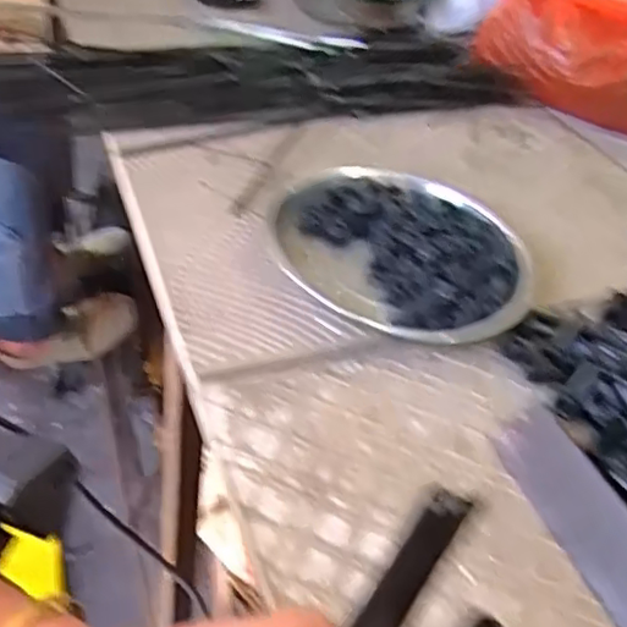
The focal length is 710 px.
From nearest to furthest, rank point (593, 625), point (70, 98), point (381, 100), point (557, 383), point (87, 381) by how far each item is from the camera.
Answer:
point (593, 625)
point (557, 383)
point (70, 98)
point (381, 100)
point (87, 381)

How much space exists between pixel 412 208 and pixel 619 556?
0.279 meters

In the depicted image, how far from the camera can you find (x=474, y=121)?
2.357ft

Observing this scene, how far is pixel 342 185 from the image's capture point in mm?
539

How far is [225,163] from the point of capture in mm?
590

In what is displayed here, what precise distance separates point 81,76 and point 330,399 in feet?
1.386

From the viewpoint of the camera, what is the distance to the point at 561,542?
1.184 ft

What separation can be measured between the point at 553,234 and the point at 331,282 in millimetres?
246

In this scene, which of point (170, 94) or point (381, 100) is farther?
point (381, 100)

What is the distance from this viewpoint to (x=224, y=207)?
54.1 centimetres

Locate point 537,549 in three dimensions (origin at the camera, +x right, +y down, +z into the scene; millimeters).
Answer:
(108, 112, 357)

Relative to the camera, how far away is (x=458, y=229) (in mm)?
526

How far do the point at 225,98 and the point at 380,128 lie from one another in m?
0.157

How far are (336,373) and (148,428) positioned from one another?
2.644 feet

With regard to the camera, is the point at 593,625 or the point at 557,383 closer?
the point at 593,625

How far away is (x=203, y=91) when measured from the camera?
64.6cm

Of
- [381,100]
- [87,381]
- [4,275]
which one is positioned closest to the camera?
[381,100]

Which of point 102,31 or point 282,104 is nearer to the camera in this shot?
point 282,104

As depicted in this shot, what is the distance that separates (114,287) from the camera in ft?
4.668

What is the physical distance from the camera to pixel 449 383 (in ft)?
1.425

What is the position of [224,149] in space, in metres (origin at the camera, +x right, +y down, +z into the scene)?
(-0.077, -0.143, 0.607)

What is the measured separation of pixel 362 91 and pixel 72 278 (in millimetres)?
901

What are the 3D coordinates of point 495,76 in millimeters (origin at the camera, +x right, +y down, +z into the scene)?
(193, -251, 723)
